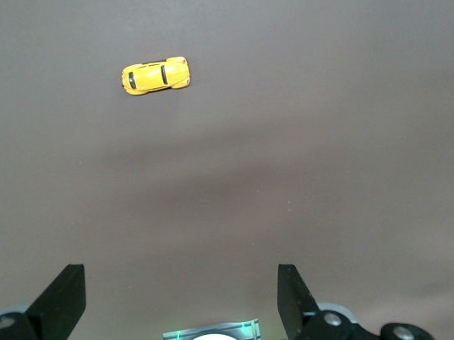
Query: Tell me the sideways offset of the beetle car at pixel (169, 74) relative to the end effector. (in inches)
Result: 1.6 inches left
